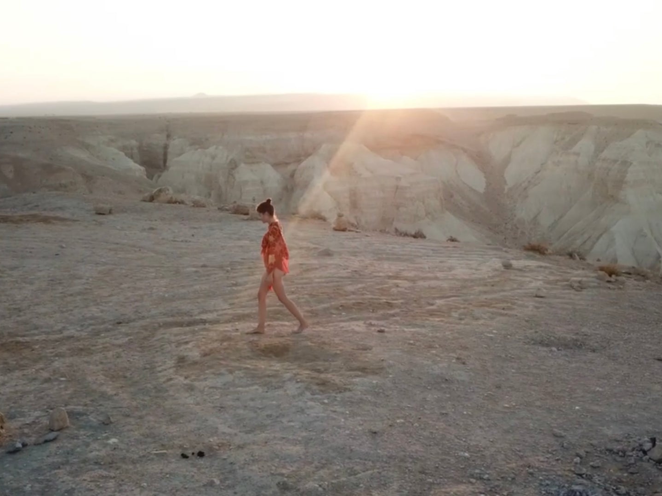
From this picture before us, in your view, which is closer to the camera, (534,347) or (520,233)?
(534,347)

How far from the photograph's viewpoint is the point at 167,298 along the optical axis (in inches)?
341

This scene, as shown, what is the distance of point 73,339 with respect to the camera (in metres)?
6.96

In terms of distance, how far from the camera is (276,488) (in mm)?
4028

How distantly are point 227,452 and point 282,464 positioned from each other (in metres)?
0.43

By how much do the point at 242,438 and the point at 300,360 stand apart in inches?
63.5

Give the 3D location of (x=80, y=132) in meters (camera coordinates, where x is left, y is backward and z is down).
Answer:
(18.35, -47.07, -8.51)

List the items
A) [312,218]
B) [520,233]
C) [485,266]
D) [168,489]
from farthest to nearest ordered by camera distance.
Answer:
[520,233] > [312,218] > [485,266] > [168,489]

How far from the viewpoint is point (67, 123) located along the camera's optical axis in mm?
53146

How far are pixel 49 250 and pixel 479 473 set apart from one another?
921cm

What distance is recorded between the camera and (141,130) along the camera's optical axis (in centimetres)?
5226

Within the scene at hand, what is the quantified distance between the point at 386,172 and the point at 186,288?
28060 millimetres

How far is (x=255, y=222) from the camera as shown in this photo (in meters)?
15.2

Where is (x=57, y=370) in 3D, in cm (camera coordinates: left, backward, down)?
(258, -607, 116)

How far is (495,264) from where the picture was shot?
37.1 feet

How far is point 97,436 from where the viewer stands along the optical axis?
475cm

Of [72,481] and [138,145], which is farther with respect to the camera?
[138,145]

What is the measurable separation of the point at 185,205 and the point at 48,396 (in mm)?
12503

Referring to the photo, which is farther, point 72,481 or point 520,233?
point 520,233

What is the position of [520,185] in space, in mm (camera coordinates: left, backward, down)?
(-13627, -45742, -4476)

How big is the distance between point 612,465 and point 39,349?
215 inches

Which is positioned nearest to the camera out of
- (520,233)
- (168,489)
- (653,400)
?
(168,489)

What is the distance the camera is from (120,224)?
14144 millimetres
